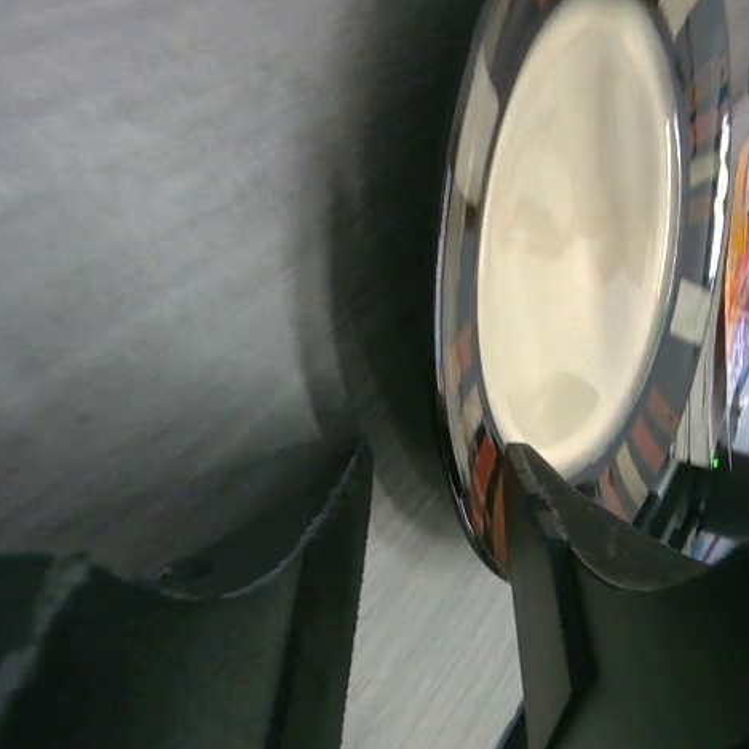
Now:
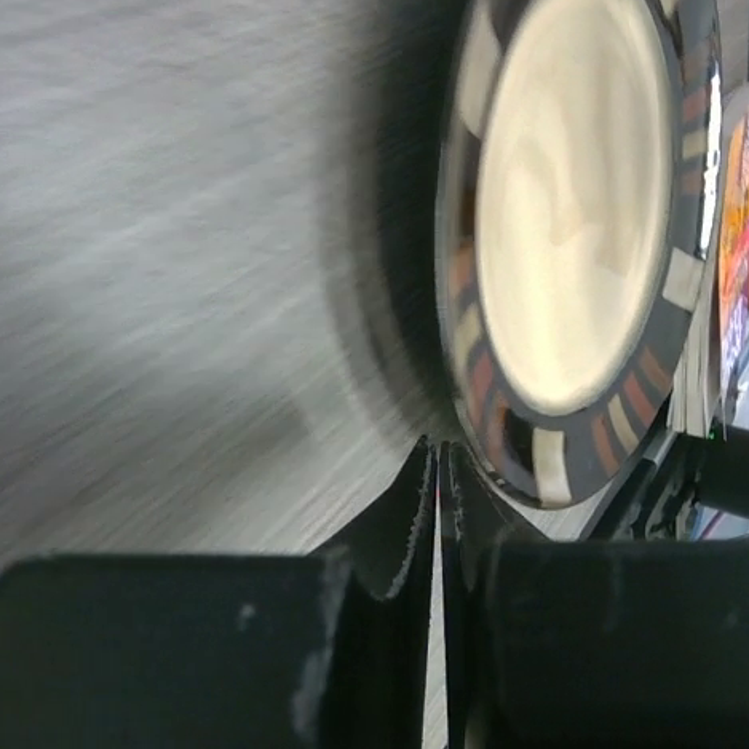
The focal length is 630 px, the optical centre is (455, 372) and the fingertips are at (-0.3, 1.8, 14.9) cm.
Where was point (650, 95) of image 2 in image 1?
[657, 120]
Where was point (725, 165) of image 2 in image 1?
[733, 187]
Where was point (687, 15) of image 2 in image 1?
[697, 33]
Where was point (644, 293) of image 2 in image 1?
[651, 330]
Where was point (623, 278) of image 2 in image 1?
[631, 315]
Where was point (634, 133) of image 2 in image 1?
[640, 163]
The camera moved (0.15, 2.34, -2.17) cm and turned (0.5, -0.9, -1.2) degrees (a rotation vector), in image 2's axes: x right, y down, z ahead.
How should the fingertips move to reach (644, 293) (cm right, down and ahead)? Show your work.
Match in image 1: (651, 330)
Lens distortion: small
Without the rotation = (651, 330) rotated by (-0.5, 0.9, 1.2) degrees = (663, 340)
Disparity in y = 340 − 293 = 47 px
Pixels from centre = 340 − 372 = -32 px
Depth = (focal length × move down − pixels from centre × move ahead) / disparity = (630 × 2.34 − (-32) × (-2.17)) / 47 = (1474.2 − 69.44) / 47 = 1404.76 / 47 = 29.9 cm
Right of the camera = (x − centre x) × depth / focal length = (644 − 455) × 29.9 / 630 = 9.0 cm
Down from the camera = (y − centre y) × depth / focal length = (293 − 372) × 29.9 / 630 = -3.7 cm
Offset = (right, down, depth) − fingertips = (9.0, -3.7, 29.9) − (-0.3, 1.8, 14.9) = (9.3, -5.5, 15.0) cm
If I closed now, would that point be between the fingertips? no
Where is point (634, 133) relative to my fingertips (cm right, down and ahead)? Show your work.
Match in image 1: (640, 163)
Lens distortion: small
Without the rotation = (640, 163) rotated by (-0.5, 0.9, 1.2) degrees = (655, 172)
Disparity in y = 172 − 133 = 39 px
Pixels from centre = 172 − 372 = -200 px
Depth = (focal length × move down − pixels from centre × move ahead) / disparity = (630 × 2.34 − (-200) × (-2.17)) / 39 = (1474.2 − 434) / 39 = 1040.2 / 39 = 26.7 cm
Right of the camera = (x − centre x) × depth / focal length = (634 − 455) × 26.7 / 630 = 7.6 cm
Down from the camera = (y − centre y) × depth / focal length = (133 − 372) × 26.7 / 630 = -10.1 cm
Offset = (right, down, depth) − fingertips = (7.6, -10.1, 26.7) − (-0.3, 1.8, 14.9) = (7.9, -11.9, 11.8) cm
If I closed now, would that point be between the fingertips? no
